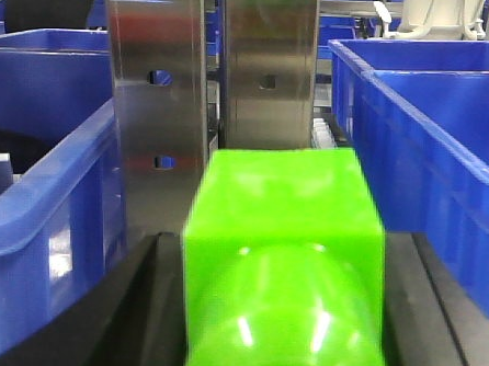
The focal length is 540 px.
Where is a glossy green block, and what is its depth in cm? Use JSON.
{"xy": [283, 250], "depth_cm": 8.9}
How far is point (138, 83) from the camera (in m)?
0.273
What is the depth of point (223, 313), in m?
0.081
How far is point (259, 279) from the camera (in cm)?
8.4
